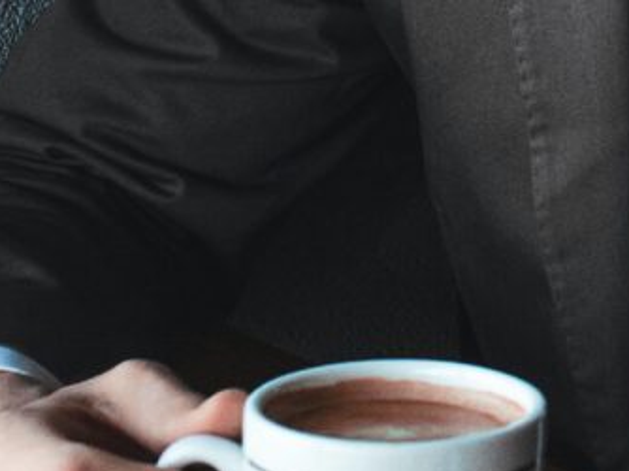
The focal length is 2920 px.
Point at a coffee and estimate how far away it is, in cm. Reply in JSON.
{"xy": [390, 409], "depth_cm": 86.4}
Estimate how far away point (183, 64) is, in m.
1.253
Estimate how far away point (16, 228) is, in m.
1.176
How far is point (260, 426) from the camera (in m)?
0.824
